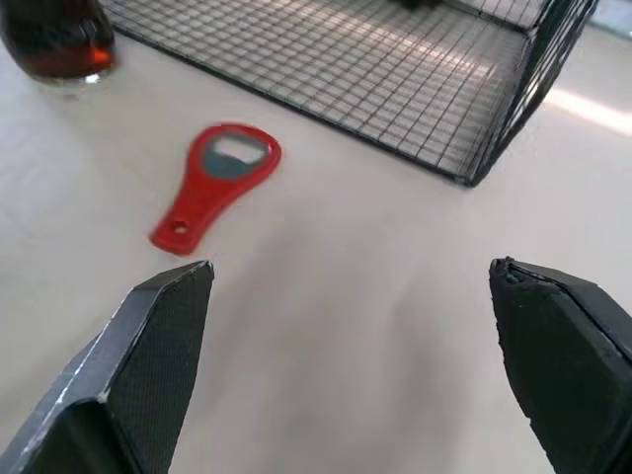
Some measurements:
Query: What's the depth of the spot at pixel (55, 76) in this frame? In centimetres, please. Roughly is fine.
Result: 21 cm
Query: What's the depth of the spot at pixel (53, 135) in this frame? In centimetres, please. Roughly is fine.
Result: 19 cm
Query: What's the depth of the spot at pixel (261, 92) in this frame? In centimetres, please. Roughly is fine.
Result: 23 cm
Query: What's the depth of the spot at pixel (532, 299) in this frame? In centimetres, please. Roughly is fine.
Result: 8 cm
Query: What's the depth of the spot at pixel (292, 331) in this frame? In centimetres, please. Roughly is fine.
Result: 14 cm
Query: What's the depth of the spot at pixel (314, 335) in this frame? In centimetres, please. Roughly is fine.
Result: 14 cm
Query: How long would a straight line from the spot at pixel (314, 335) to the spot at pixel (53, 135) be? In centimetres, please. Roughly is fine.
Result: 16 cm
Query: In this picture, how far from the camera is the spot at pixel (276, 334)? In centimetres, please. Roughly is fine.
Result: 14 cm
